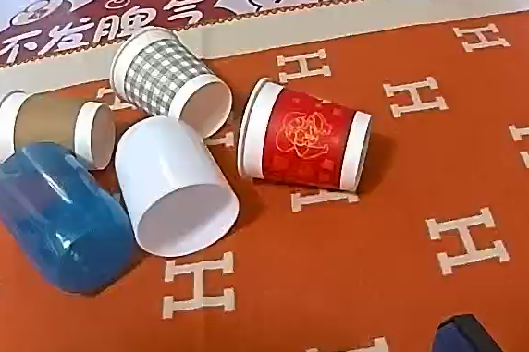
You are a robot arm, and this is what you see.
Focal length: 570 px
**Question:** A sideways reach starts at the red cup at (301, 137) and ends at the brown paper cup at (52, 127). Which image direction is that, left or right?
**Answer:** Left

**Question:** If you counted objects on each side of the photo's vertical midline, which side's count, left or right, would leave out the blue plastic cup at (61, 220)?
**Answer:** Right

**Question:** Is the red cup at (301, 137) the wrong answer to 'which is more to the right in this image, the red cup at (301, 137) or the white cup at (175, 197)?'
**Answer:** No

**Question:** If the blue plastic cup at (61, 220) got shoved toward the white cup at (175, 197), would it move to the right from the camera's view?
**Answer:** Yes

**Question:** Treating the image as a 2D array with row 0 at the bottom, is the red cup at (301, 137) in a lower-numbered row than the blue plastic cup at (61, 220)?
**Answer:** No

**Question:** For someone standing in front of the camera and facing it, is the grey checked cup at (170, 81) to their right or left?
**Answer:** Right

